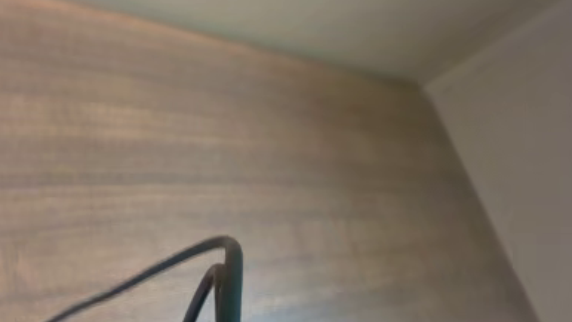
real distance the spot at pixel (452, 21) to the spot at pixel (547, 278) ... 20.4 in
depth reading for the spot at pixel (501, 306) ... 34.7 in
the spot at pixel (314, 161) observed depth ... 27.9 in
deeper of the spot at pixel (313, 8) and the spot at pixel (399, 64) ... the spot at pixel (399, 64)
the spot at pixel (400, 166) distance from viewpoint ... 34.4 in
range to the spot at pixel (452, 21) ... 36.1 in
